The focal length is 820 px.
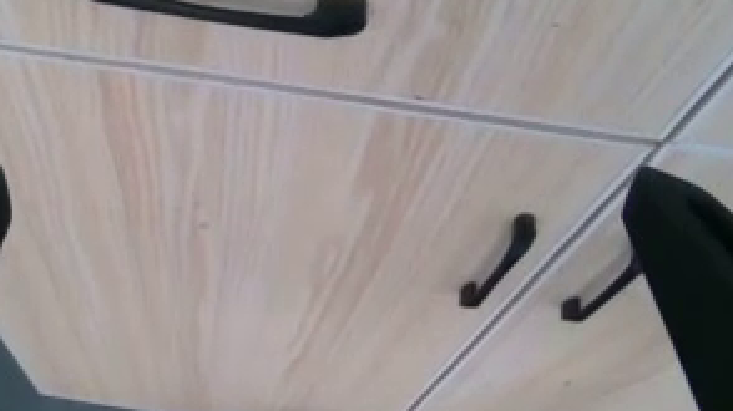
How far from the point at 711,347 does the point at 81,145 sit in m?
0.412

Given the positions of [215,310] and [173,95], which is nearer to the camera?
[173,95]

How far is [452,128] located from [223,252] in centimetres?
21.9

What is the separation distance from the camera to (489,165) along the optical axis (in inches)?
18.13

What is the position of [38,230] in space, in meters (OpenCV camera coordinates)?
(-0.235, 0.018, 0.566)

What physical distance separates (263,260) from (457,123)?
21.4cm

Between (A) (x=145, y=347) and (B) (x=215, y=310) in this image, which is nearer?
(B) (x=215, y=310)

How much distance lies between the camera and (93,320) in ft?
2.344

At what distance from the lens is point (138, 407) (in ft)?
3.184

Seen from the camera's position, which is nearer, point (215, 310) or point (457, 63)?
point (457, 63)

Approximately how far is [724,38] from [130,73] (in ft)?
0.883

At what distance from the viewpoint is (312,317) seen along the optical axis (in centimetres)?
67.2

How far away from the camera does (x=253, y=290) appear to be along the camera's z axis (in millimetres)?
633

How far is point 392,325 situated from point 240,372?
8.49 inches

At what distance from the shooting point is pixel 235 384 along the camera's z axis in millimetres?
864

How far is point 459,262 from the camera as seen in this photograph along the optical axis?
570 millimetres

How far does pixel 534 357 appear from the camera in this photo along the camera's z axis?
2.351ft

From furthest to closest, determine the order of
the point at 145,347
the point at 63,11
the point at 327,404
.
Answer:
the point at 327,404 > the point at 145,347 > the point at 63,11

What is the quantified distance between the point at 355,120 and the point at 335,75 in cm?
3.7

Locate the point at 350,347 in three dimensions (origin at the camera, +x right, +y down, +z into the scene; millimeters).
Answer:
(-16, 126, 734)

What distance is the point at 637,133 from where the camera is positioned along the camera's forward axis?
42.8 cm

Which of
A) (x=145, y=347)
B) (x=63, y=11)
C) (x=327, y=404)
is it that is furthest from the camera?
(x=327, y=404)

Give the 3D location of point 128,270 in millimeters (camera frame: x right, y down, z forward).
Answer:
(-183, 50, 614)
